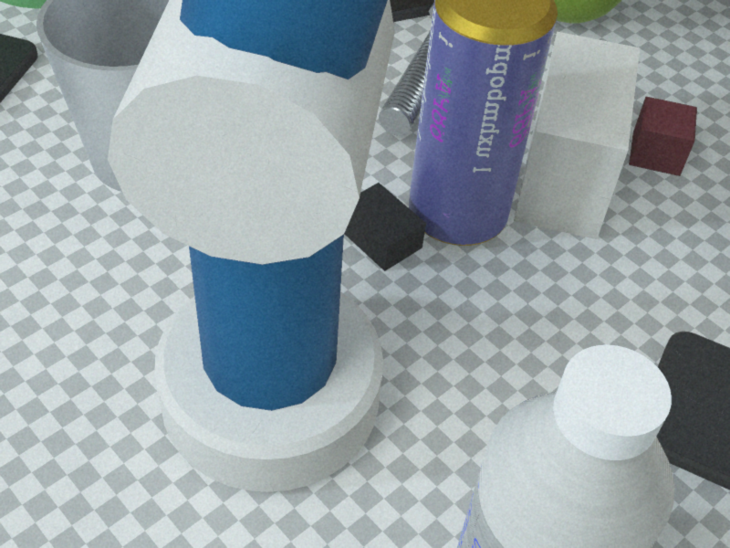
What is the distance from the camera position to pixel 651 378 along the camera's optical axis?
27.8 cm

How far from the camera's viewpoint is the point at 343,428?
0.402 meters

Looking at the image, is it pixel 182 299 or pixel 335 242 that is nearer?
pixel 335 242

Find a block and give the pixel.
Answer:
[578, 135]

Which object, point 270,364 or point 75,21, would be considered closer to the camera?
point 270,364

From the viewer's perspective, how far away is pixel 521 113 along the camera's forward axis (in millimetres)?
448

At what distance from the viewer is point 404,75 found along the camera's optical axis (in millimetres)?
565

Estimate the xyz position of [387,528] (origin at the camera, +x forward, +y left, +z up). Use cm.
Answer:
(41.1, -0.9, -10.5)

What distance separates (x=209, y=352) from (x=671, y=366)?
0.705ft

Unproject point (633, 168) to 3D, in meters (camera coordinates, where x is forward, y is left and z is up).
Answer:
(0.558, -0.151, 0.059)

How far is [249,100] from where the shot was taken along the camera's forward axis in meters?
0.264

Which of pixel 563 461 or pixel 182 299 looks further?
pixel 182 299

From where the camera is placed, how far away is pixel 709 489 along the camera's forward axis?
43.1 cm

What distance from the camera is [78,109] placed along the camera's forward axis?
479mm

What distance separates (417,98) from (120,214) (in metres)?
0.174

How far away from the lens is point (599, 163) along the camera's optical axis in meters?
0.484

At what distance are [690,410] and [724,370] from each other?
0.031 metres

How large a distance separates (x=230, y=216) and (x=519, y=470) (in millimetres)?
115
